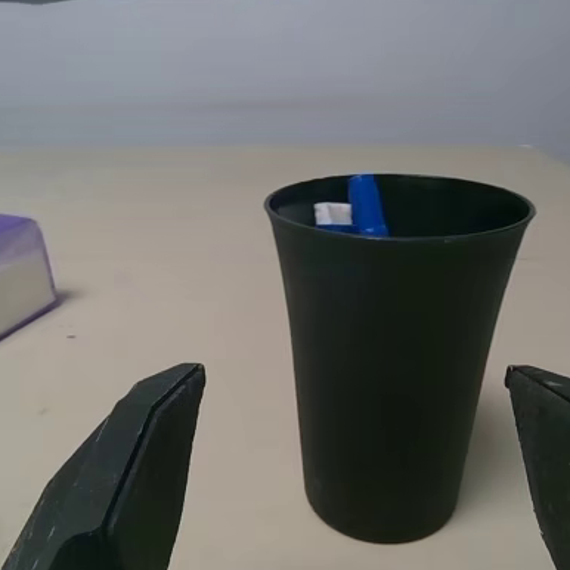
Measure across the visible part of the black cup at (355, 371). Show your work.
Real size ≈ 13.2 cm
Edge pixels: (317, 513), (408, 177)
Size in pixels = sqrt((408 - 317)^2 + (513 - 177)^2) = 348 px
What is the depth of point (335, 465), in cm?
20.4
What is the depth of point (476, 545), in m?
0.204
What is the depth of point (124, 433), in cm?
9.6
